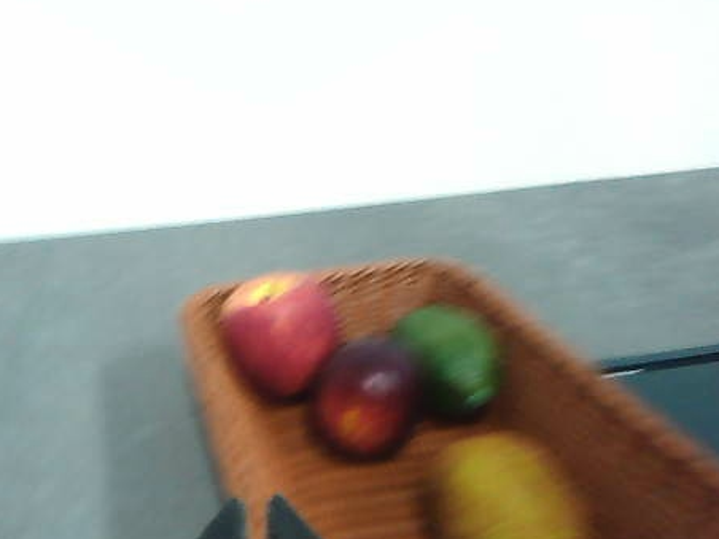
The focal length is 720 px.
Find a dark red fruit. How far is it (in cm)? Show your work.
Pixel: (369, 398)
Edges: (366, 339), (366, 458)
Apparent size = 458 - 339 = 119 px
True size: about 6.2 cm
Depth = focal length * true size / apparent size = 720 * 6.2 / 119 = 37.5 cm
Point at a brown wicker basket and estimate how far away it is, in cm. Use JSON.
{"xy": [676, 520], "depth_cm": 29.6}
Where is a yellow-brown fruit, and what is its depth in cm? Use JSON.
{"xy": [509, 514], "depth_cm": 28.7}
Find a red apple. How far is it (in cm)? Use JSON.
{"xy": [280, 333], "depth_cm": 40.1}
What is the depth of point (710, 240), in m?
0.660
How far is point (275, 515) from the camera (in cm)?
11.3
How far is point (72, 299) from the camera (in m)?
0.596
